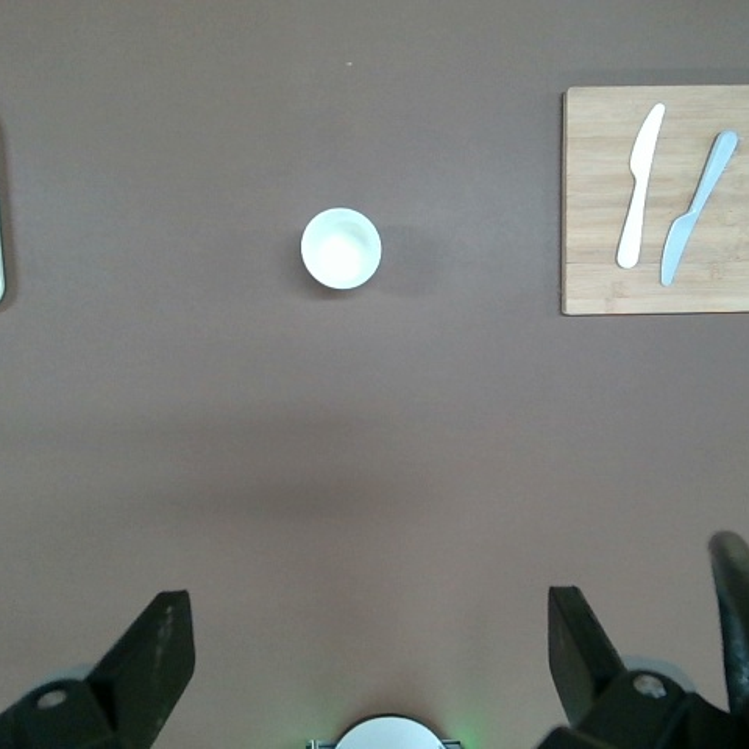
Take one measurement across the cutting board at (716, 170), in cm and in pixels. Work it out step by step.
True size: about 24.2 cm
Endpoints: (715, 86), (718, 312)
Size in pixels = sqrt((718 - 715)^2 + (312 - 86)^2) = 226 px
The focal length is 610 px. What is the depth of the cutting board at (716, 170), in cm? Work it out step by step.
Depth = focal length * true size / size in pixels = 610 * 24.2 / 226 = 65.3 cm
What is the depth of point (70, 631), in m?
0.71
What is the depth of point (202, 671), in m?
0.72
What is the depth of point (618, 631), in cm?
72.4
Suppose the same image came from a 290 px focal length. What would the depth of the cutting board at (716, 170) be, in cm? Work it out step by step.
Depth = focal length * true size / size in pixels = 290 * 24.2 / 226 = 31.1 cm
